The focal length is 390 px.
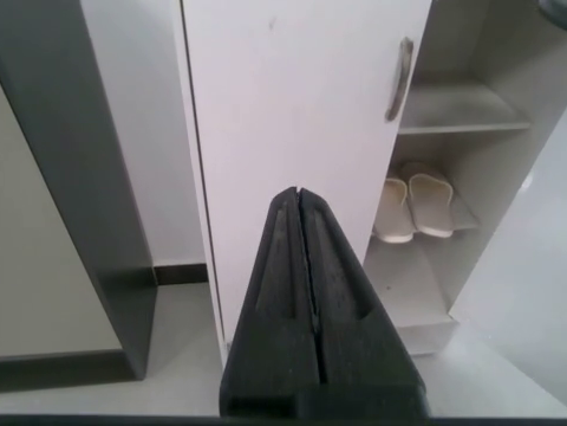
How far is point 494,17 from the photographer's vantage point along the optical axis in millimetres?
620

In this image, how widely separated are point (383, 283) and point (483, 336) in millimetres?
200

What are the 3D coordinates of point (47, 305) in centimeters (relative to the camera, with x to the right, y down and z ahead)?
(-35.6, 14.0, 56.3)

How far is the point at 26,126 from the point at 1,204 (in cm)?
11.8

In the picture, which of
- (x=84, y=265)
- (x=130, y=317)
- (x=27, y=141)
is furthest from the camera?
(x=130, y=317)

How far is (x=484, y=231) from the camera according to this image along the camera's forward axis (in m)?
0.644

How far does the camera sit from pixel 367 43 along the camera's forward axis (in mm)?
381

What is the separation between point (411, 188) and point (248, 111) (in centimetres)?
39.7

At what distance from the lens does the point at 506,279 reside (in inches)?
24.76

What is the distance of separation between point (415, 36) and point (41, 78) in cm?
39.6

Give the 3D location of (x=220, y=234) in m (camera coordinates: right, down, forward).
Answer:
(-0.085, 0.030, 0.515)

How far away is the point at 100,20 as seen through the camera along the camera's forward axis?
0.552m

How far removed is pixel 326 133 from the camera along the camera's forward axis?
43.9 cm

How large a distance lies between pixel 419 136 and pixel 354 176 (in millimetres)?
342

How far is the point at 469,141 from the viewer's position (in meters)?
0.687

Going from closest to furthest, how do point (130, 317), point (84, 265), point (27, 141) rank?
point (27, 141), point (84, 265), point (130, 317)

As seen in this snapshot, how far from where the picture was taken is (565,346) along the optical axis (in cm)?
59.7

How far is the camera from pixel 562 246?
0.544 meters

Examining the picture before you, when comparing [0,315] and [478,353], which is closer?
[0,315]

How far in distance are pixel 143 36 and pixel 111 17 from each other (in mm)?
49

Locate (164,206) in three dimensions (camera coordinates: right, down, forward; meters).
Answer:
(-0.246, -0.013, 0.787)

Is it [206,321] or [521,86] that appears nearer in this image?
[521,86]

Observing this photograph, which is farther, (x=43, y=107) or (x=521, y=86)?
(x=521, y=86)
